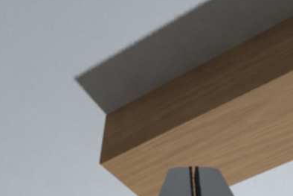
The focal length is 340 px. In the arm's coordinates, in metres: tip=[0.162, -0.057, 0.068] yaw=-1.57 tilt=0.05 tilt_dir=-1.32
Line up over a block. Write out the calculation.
Block: at (271, 95)
Spot straight below the gripper: (172, 21)
Offset right in the picture ≈ 0.047 m
Offset up in the picture ≈ -0.020 m
Picture right, in the arm's axes = (cos(yaw), sin(yaw)) = (cos(-1.57), sin(-1.57)) = (0.001, -1.000)
Picture up, in the arm's axes = (-sin(yaw), cos(yaw)) = (1.000, 0.001)
Move = offset right * picture right + offset up * picture up = 0.047 * (0.001, -1.000) + (-0.020) * (1.000, 0.001) = (-0.020, -0.047) m
Goal = tip + move = (0.162, -0.057) + (-0.020, -0.047) = (0.142, -0.104) m
Distance to move = sqrt((-0.020)^2 + (-0.047)^2) = 0.051 m
Already lined up (within 0.02 m)? 0.051 >= 0.02, so no
